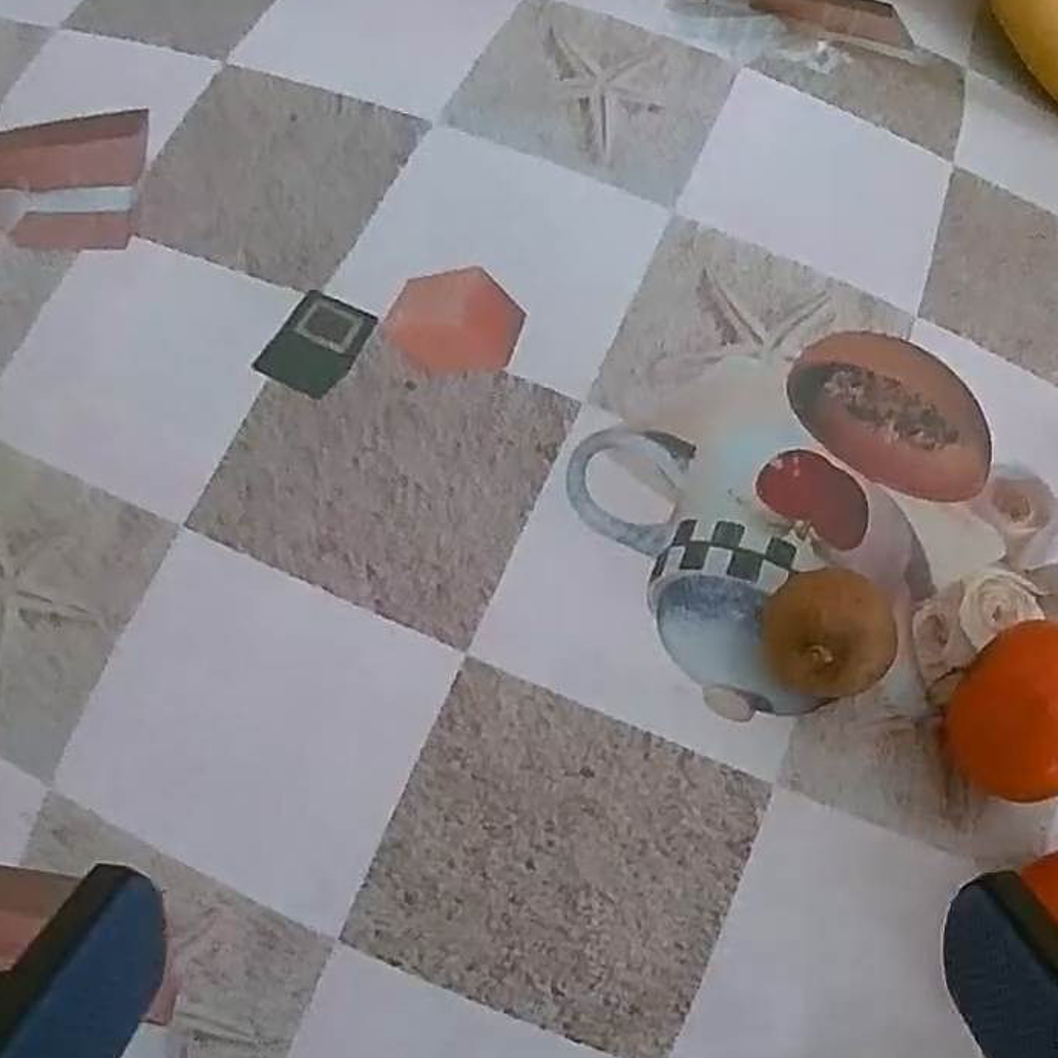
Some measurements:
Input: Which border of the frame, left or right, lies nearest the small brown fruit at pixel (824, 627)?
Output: right
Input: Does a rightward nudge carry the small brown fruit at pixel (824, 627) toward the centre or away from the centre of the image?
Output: away from the centre
